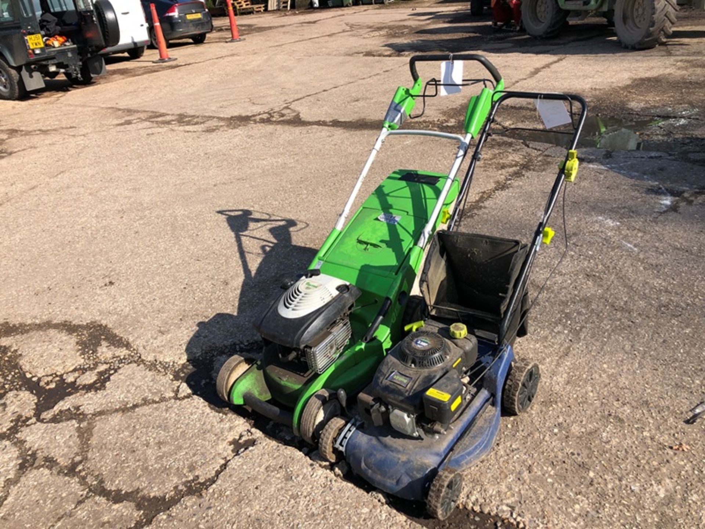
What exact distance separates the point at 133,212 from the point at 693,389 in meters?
5.23

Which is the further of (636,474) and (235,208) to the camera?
(235,208)

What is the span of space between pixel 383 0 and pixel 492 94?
73.2ft

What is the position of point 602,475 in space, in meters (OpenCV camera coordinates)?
(1.13, 0.95, 2.70)

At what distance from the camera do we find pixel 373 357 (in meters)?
3.21

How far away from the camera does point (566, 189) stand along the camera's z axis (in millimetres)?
5527

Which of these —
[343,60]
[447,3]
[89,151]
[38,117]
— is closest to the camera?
[89,151]

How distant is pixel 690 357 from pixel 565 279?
1.03m

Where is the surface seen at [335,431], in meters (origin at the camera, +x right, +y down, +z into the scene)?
(-0.08, 0.79, 2.82)

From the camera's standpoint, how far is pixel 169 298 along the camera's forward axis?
4.57m

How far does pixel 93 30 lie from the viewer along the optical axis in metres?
11.6

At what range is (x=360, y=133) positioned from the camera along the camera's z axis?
25.3 feet

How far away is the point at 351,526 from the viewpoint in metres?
2.58

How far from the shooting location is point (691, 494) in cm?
255

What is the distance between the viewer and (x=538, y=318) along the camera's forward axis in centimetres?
383

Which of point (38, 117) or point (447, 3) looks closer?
point (38, 117)

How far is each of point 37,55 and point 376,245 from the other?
33.6ft

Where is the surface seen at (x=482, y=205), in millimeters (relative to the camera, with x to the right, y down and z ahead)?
(1176, -530, 5410)

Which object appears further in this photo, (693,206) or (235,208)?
(235,208)

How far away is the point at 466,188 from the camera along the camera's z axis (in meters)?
3.89

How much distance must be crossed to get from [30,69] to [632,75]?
1072 cm

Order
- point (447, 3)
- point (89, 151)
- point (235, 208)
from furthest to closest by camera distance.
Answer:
point (447, 3) > point (89, 151) > point (235, 208)

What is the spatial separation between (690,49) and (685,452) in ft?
32.5
